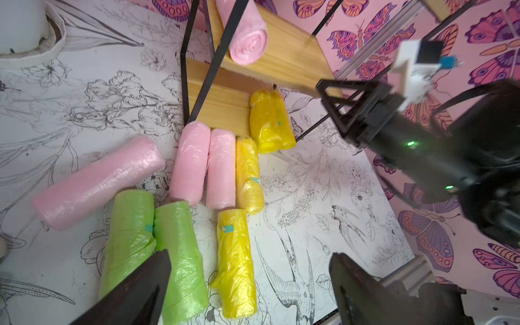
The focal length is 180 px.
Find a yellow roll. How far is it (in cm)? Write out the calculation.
Position in the image: (250, 192)
Opposite edges: (244, 137), (251, 213)
Size in pixels = sqrt((251 - 244)^2 + (213 - 137)^2) = 76 px
True size: about 14.3 cm
Distance = focal length * true size / size in pixels = 180 * 14.3 / 76 = 33.9 cm
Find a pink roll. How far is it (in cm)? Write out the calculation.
Position in the image: (67, 201)
Opposite edges: (87, 165), (108, 201)
Size in pixels = sqrt((108 - 87)^2 + (201 - 165)^2) = 42 px
True size: about 5.1 cm
Distance = focal length * true size / size in pixels = 180 * 5.1 / 42 = 21.9 cm
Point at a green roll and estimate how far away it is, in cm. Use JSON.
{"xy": [130, 244], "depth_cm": 21.4}
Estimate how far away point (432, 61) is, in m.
0.223
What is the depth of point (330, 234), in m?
0.447
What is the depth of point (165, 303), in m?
0.217
